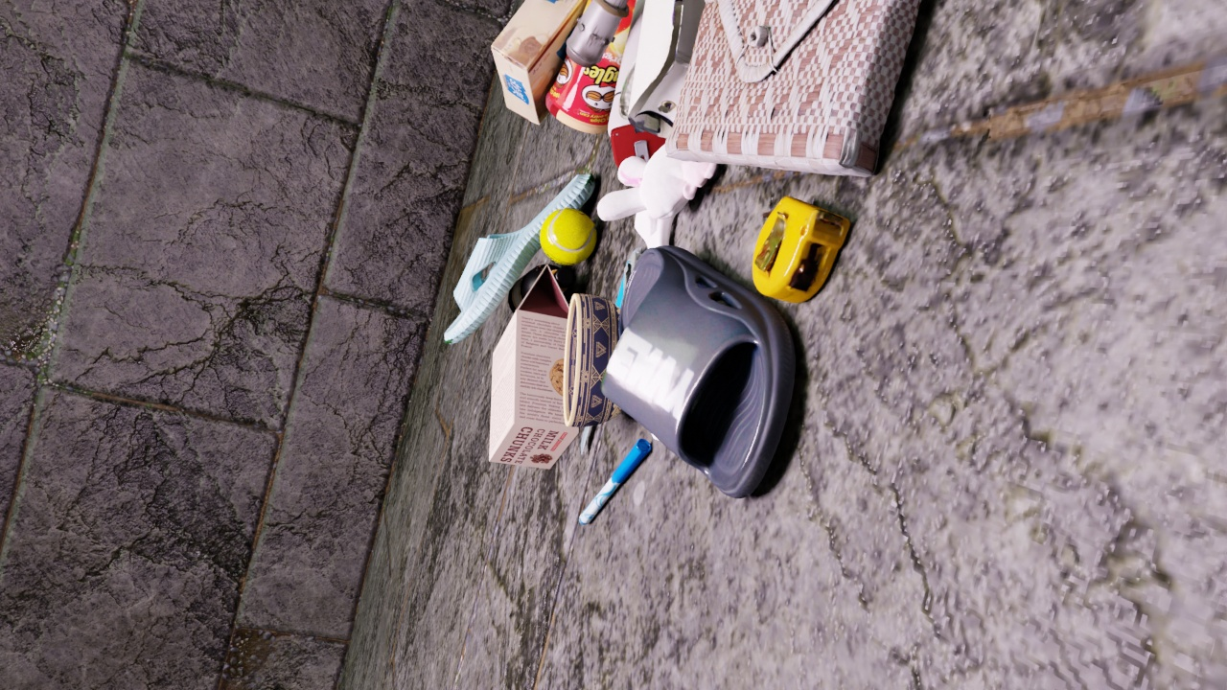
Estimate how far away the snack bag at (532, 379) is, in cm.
97.5
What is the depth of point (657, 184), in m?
0.717
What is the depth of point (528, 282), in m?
1.046
